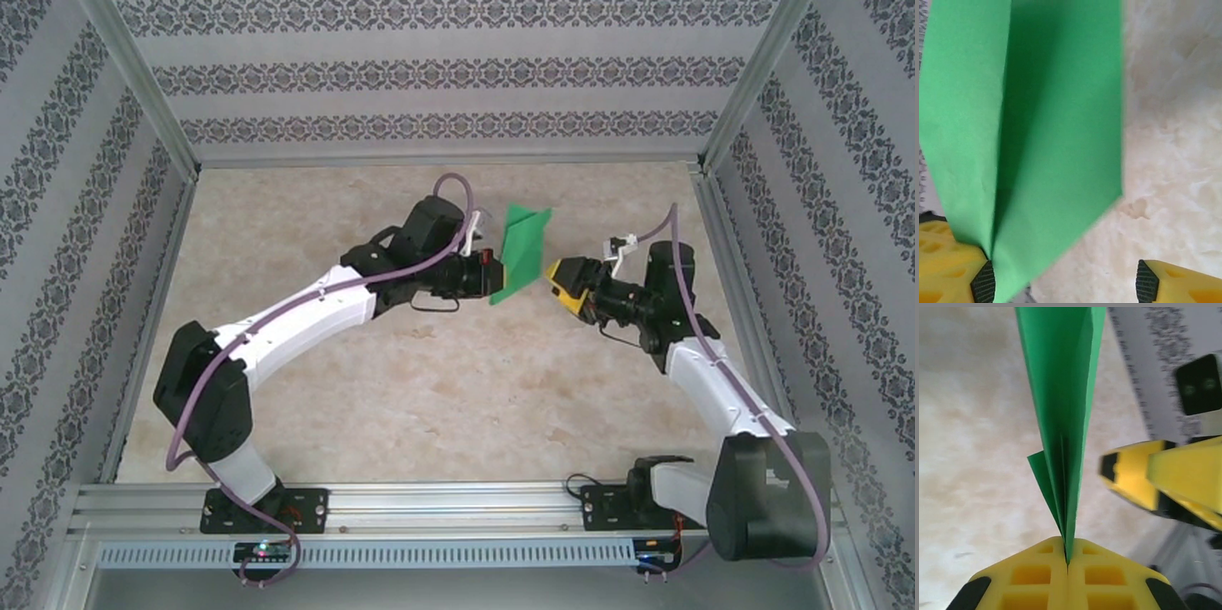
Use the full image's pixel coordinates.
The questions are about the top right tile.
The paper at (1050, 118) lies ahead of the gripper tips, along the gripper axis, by 48 mm.
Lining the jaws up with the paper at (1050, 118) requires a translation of 6 mm to the left and 41 mm up.
